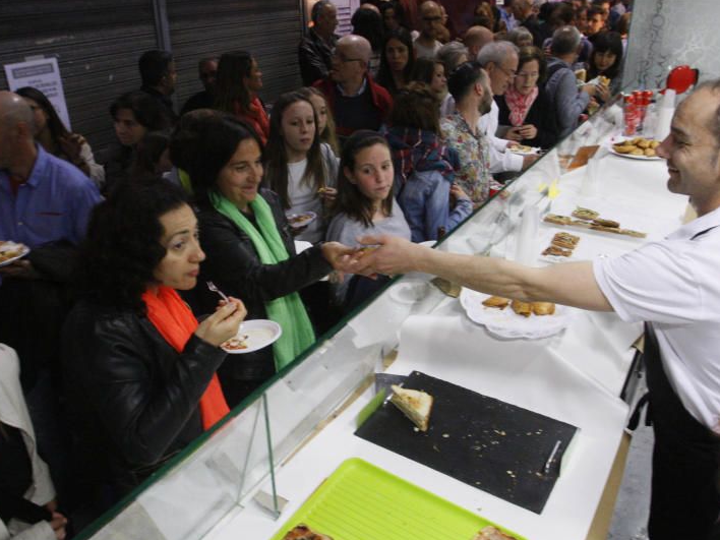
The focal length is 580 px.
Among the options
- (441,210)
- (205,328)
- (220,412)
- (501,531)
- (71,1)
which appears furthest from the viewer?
(71,1)

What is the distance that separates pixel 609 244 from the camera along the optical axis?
333 cm

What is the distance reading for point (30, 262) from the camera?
9.50 ft

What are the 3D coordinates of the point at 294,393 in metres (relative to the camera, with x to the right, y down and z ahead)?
(-0.20, 0.37, 1.74)

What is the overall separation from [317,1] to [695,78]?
480 centimetres

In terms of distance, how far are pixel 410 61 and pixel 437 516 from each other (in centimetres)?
663

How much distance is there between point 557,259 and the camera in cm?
307

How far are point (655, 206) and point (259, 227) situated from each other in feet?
8.84

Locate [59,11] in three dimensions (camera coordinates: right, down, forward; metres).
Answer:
(-2.68, -2.30, 5.06)

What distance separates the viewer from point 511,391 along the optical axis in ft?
7.07

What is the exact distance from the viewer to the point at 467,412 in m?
2.01

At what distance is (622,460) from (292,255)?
176 cm

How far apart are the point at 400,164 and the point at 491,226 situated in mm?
1183

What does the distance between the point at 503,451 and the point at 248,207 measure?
1620 millimetres

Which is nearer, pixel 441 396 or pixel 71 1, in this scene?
pixel 441 396

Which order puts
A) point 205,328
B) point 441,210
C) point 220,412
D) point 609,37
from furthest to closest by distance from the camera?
1. point 609,37
2. point 441,210
3. point 220,412
4. point 205,328

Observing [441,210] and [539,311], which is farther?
[441,210]

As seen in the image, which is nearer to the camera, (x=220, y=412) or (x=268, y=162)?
(x=220, y=412)

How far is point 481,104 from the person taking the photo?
4563 mm

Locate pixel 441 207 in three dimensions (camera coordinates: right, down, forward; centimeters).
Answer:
(52, -39, 367)

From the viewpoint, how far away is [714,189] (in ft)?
6.57

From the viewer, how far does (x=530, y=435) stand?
6.28 ft

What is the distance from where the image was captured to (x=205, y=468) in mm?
1501
